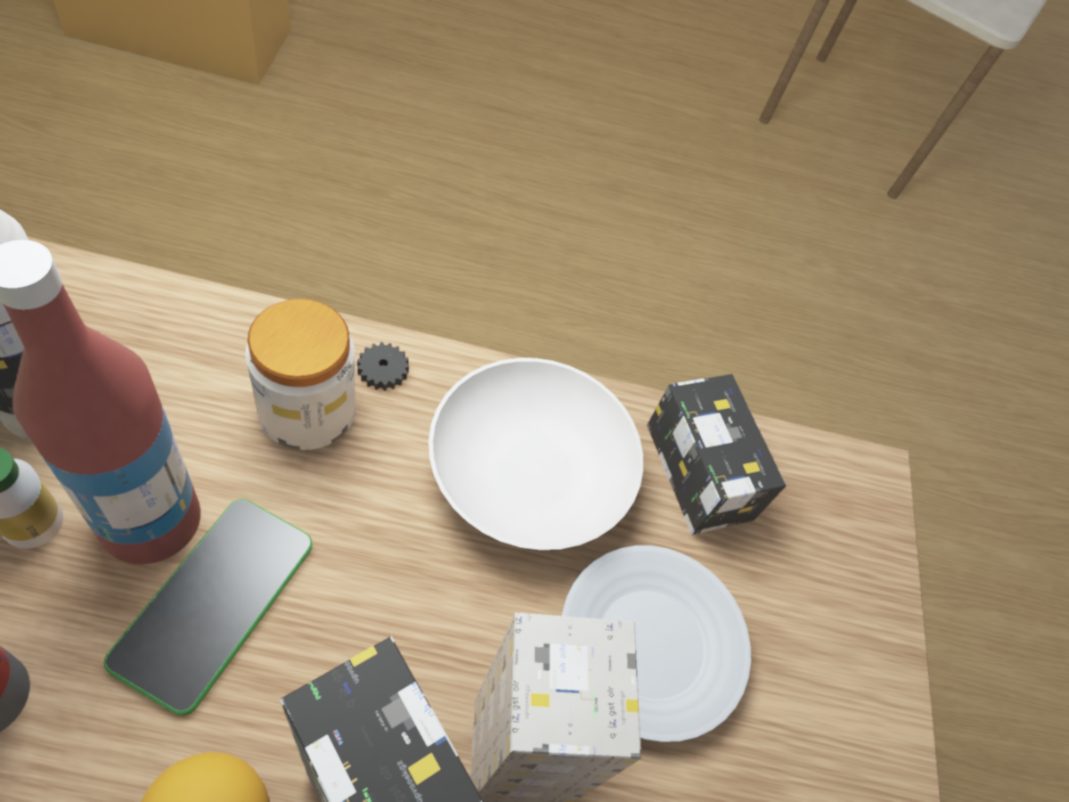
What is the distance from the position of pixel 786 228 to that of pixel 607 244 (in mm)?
459

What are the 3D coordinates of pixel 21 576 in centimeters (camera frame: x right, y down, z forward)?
(-37.9, 12.9, 62.0)

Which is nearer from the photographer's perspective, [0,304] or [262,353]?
[0,304]

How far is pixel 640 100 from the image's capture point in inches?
85.11

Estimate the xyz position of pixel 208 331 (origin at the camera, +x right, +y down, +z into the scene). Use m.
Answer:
(-0.295, -0.062, 0.758)

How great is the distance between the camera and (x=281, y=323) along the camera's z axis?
0.644m

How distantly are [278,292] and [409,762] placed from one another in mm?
1388

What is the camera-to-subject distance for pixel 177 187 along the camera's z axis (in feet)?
5.730

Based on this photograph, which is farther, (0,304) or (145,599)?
(145,599)

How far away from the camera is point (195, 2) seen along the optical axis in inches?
70.68

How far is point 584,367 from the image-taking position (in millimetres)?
1677

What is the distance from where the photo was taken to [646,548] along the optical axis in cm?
69.7

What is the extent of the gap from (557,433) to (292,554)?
25.0 cm

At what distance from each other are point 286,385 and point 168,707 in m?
0.239

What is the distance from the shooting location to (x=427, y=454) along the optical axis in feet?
2.395

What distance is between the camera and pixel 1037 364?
189.6 cm

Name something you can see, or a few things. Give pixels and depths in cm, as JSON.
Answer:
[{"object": "plate", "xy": [671, 636], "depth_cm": 67.5}]

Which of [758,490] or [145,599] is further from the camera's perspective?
[758,490]
